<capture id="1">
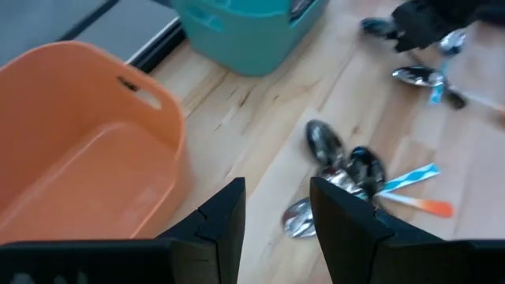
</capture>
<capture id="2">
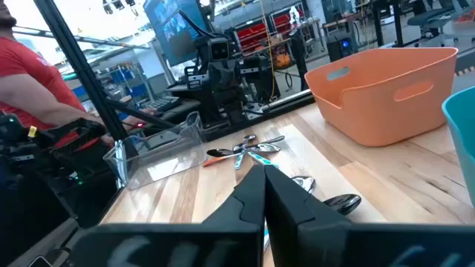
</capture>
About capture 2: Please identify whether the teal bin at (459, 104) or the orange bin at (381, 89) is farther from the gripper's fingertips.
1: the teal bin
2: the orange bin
2
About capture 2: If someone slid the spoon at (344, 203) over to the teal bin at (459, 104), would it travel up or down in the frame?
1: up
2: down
1
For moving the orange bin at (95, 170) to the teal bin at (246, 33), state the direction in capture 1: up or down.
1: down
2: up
2
